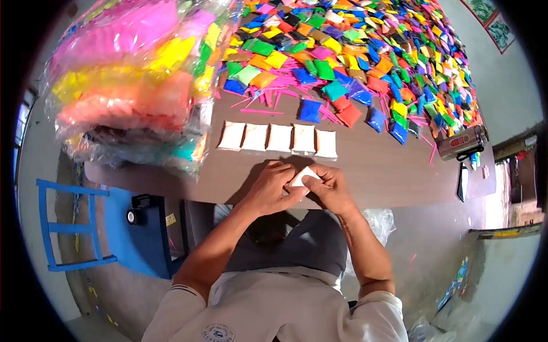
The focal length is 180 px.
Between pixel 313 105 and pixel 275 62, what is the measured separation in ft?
0.567

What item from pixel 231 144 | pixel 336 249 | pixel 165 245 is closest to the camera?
pixel 231 144

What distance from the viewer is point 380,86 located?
0.444 metres

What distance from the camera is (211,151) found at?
1.260ft

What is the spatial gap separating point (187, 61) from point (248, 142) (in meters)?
0.237

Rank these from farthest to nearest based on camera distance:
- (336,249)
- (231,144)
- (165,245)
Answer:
(165,245)
(336,249)
(231,144)

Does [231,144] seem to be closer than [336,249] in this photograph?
Yes

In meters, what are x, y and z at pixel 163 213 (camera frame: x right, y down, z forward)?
(-0.475, 0.180, 0.560)

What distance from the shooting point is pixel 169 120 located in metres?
0.189

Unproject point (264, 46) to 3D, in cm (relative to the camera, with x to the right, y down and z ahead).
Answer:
(-5.4, -36.5, 42.8)

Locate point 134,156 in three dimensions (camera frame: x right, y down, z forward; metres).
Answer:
(-0.308, -0.025, 0.267)

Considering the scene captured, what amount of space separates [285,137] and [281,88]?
14.2cm

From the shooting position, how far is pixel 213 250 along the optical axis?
285 mm

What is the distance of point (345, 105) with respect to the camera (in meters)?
0.421

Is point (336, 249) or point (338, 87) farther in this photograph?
point (336, 249)

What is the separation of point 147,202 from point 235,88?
1.730 ft

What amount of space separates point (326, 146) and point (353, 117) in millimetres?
118

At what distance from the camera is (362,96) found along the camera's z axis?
17.44 inches

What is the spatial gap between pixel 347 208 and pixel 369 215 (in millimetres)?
575

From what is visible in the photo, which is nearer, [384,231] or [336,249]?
[336,249]

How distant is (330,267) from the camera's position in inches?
16.71

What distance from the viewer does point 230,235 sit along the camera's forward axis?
30.5 centimetres

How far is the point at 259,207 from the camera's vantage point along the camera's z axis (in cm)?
31.7
